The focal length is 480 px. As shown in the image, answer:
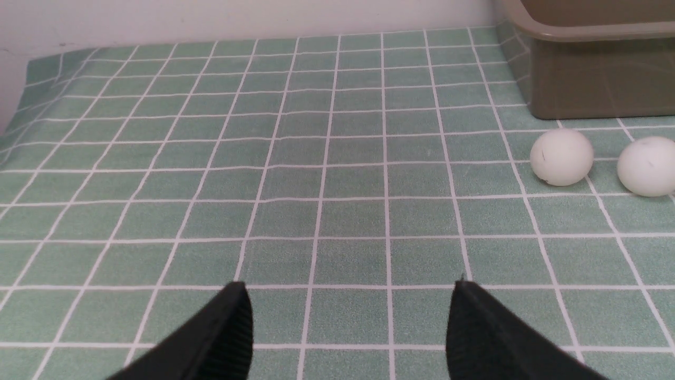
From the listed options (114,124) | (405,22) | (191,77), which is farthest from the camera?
(405,22)

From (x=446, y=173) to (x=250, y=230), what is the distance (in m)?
0.150

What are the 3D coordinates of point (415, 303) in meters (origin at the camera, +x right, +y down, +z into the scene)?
(0.044, 0.062, 0.275)

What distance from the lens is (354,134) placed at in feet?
1.323

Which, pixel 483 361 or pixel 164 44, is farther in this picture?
pixel 164 44

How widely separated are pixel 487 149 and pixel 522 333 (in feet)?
0.996

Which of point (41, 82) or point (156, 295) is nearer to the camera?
point (156, 295)

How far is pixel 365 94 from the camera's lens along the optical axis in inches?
17.73

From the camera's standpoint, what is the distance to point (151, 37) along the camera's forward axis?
0.566 meters

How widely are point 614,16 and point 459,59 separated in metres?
0.166

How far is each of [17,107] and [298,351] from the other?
16.21 inches

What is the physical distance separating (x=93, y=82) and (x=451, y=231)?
0.413 m

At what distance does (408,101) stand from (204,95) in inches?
7.84

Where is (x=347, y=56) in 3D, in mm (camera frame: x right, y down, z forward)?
(8, -150, 511)

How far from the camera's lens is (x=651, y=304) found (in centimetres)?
26.5

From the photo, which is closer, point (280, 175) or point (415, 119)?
point (280, 175)

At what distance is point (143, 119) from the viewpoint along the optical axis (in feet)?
1.457

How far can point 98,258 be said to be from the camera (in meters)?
0.318

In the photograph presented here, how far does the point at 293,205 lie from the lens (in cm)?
34.3

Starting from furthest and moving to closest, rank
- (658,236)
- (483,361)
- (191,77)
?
(191,77) > (658,236) > (483,361)

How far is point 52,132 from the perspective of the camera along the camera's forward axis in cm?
43.8

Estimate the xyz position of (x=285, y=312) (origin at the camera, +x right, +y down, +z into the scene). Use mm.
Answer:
(-31, 67, 277)

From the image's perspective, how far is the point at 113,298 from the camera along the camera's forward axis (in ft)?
0.959
